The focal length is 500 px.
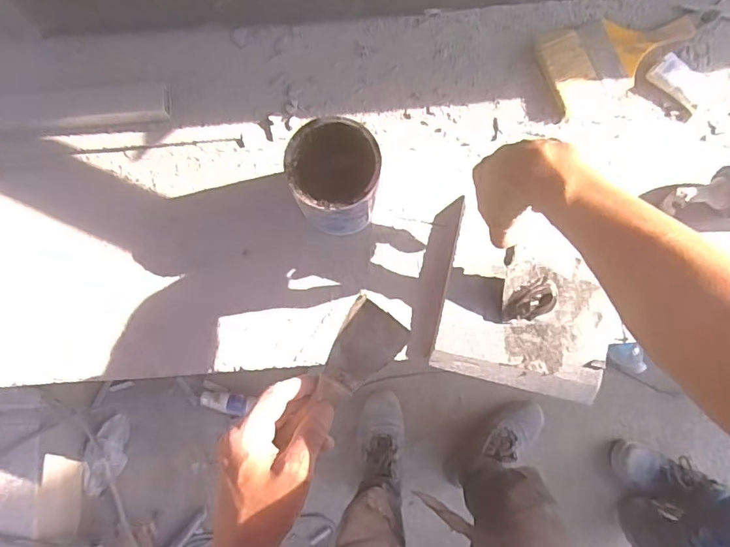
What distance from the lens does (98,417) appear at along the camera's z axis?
4.379ft

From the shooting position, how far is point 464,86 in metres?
0.66

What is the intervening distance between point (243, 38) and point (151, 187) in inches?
9.21

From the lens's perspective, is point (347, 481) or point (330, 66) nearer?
point (330, 66)

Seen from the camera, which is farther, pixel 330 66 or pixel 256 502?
pixel 330 66

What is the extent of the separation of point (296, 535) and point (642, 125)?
1.23 metres

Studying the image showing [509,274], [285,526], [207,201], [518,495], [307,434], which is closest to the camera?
[285,526]

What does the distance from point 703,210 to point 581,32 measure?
10.52 inches

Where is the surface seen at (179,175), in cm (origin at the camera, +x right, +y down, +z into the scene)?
(-24.0, -12.6, 65.0)

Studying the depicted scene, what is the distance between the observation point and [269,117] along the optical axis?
652 mm

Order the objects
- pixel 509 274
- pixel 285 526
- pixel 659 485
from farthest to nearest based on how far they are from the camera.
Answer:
pixel 659 485 > pixel 509 274 > pixel 285 526

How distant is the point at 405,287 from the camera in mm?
625

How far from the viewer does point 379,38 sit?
2.194 ft

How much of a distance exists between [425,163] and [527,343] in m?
0.26

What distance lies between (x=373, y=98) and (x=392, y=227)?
17.5 centimetres

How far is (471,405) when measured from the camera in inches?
52.22

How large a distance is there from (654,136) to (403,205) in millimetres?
337

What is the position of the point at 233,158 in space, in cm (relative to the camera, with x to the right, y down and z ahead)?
(-17.1, -14.9, 65.1)

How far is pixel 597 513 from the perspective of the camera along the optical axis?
133.9 centimetres

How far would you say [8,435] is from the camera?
3.986ft

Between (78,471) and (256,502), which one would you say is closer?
(256,502)

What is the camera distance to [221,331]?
0.62 meters

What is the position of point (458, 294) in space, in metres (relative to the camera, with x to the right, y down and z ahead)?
(0.110, 0.024, 0.596)
